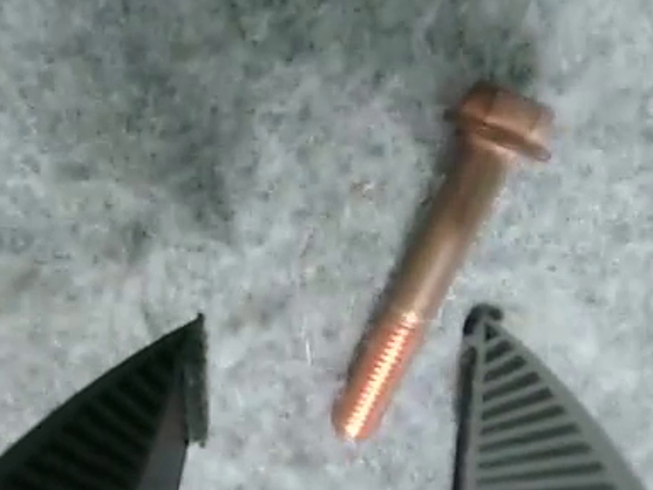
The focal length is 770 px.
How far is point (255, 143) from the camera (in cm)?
13.9
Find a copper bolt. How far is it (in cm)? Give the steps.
Pixel: (442, 256)
Endpoints: (349, 367), (520, 96)
Apparent span = √((520 - 349)² + (367 - 96)²) = 320 px
True span ≈ 6.2 cm
Depth = focal length × true span / apparent span = 770 × 6.2 / 320 = 14.9 cm
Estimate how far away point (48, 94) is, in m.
0.127
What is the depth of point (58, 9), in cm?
12.3
